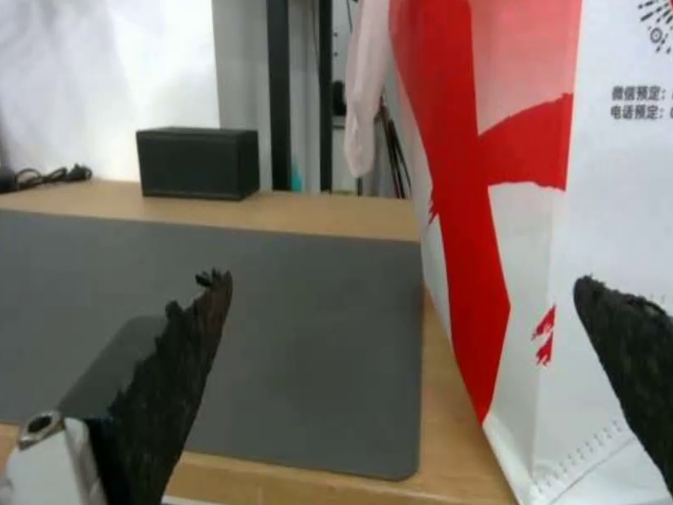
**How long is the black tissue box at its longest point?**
Tip to tip, the black tissue box measures about 22.9 cm.

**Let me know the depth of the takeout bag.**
From the viewpoint of this photo, the takeout bag is 18.7 cm away.

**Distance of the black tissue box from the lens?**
The black tissue box appears at a camera distance of 79.3 cm.

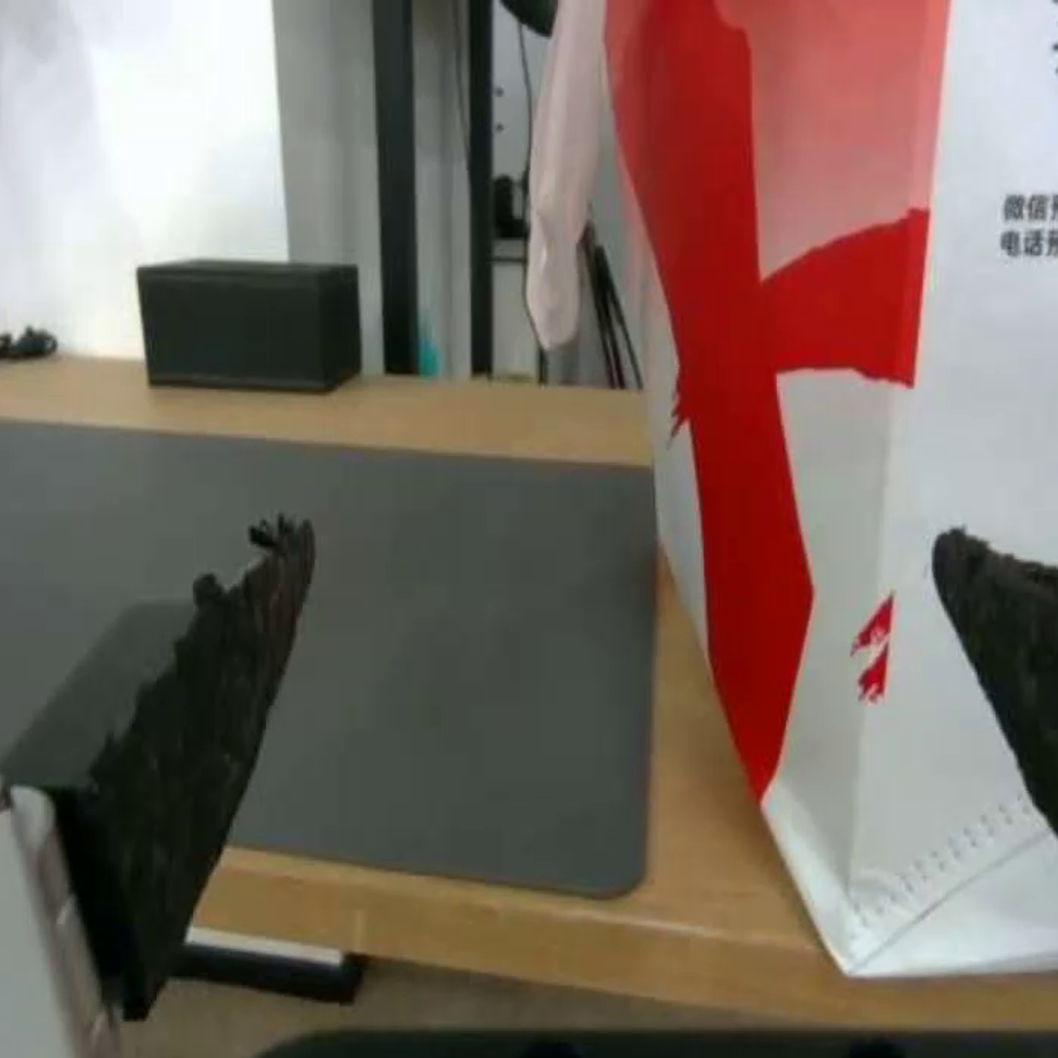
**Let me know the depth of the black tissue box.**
From the viewpoint of this photo, the black tissue box is 79.0 cm away.

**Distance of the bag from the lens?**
The bag appears at a camera distance of 18.5 cm.

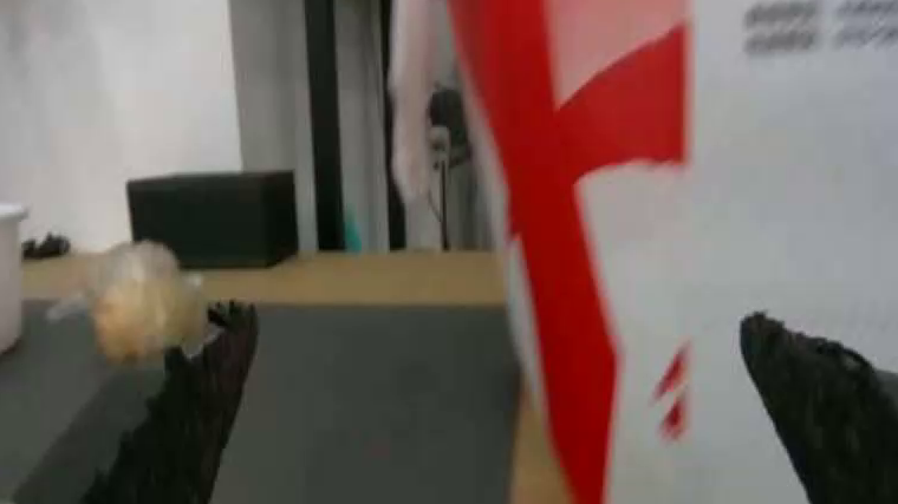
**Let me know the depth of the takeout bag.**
From the viewpoint of this photo, the takeout bag is 17.6 cm away.

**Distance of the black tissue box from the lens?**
The black tissue box appears at a camera distance of 79.9 cm.

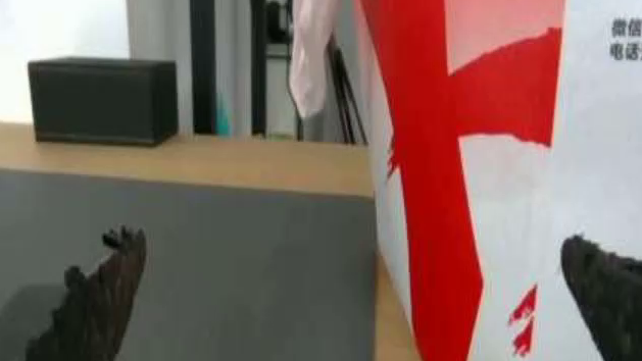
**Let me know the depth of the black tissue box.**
From the viewpoint of this photo, the black tissue box is 79.3 cm away.

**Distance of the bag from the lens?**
The bag appears at a camera distance of 18.8 cm.

